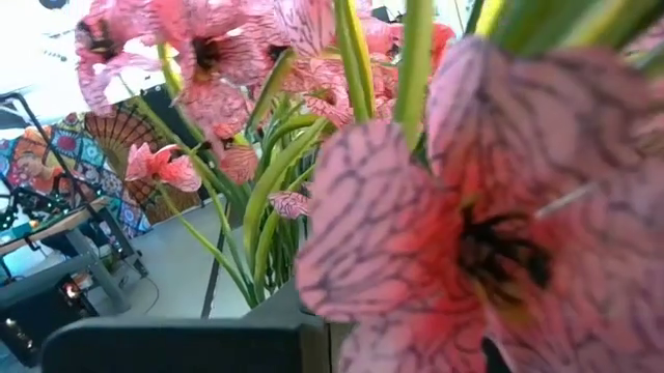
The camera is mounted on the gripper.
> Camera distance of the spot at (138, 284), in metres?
The camera is 3.136 metres from the spot at (138, 284).
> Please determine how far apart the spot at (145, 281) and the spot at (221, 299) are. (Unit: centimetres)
Roughly 125.5 centimetres.
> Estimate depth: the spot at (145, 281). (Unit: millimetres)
Roughly 3155 millimetres.
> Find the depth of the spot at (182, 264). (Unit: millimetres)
Depth: 3222 millimetres.
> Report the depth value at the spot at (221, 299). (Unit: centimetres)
I'd estimate 238.0 centimetres.
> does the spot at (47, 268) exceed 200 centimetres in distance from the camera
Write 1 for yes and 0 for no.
1
